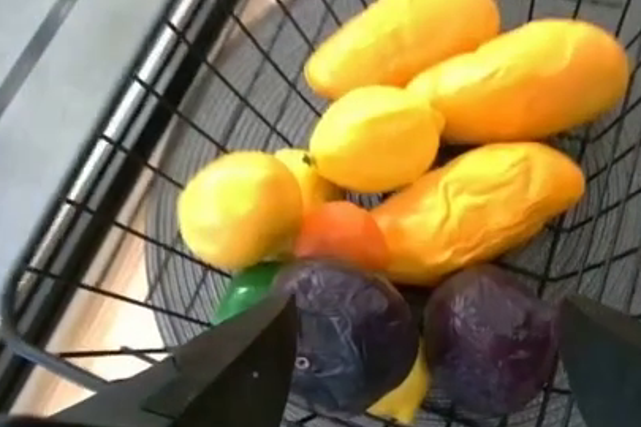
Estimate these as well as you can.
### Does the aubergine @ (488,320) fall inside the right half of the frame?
yes

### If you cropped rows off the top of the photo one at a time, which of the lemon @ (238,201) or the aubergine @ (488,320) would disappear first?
the lemon

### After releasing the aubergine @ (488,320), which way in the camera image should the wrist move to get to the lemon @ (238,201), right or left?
left

